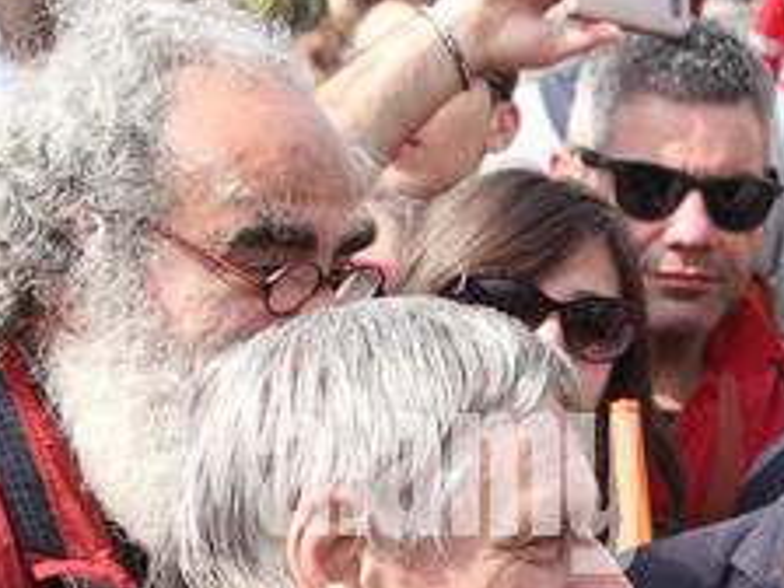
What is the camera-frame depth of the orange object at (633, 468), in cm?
306.1
